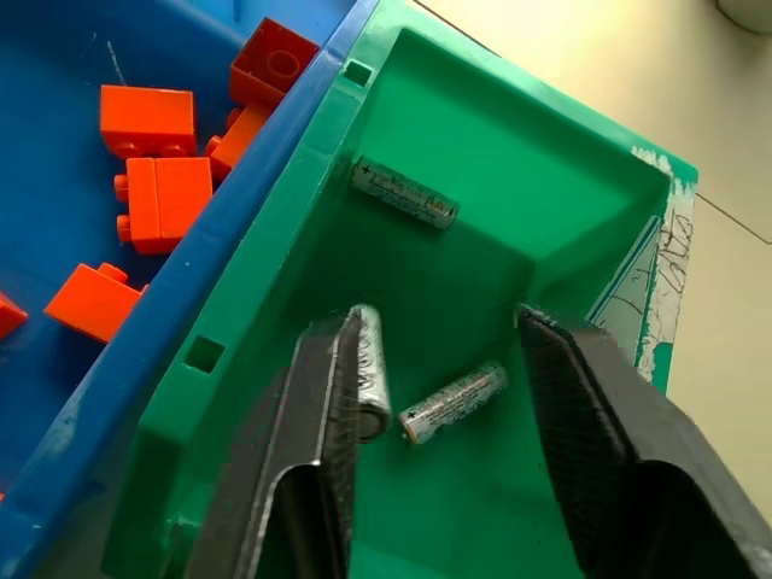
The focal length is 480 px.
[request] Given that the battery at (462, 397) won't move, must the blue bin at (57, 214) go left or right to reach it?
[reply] Right
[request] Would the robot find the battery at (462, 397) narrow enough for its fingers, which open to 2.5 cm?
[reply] Yes
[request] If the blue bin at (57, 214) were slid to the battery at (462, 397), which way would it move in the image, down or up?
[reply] Down
